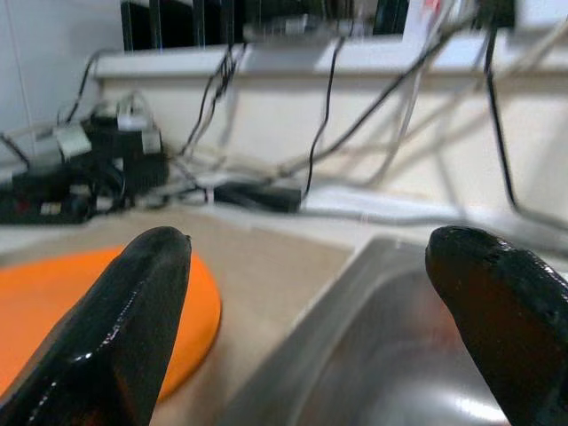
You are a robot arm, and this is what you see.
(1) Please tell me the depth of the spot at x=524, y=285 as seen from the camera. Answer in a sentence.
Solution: In this image, the depth of the spot at x=524, y=285 is roughly 0.066 meters.
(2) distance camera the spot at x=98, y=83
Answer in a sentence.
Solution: The picture puts the spot at x=98, y=83 at a depth of 0.756 meters.
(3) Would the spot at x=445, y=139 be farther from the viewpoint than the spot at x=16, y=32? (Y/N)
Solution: N
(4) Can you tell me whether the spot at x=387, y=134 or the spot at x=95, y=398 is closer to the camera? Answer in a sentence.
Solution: From the camera's viewpoint, the closer of the spot at x=387, y=134 and the spot at x=95, y=398 is the spot at x=95, y=398.
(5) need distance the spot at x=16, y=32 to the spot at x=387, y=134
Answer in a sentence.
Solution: The distance separating the spot at x=16, y=32 and the spot at x=387, y=134 is roughly 0.673 meters.
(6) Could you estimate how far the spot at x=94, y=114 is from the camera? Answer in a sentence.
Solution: The picture puts the spot at x=94, y=114 at a depth of 0.652 meters.
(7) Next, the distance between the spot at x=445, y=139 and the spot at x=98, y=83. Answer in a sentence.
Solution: The vector from the spot at x=445, y=139 to the spot at x=98, y=83 has a length of 0.702 meters.
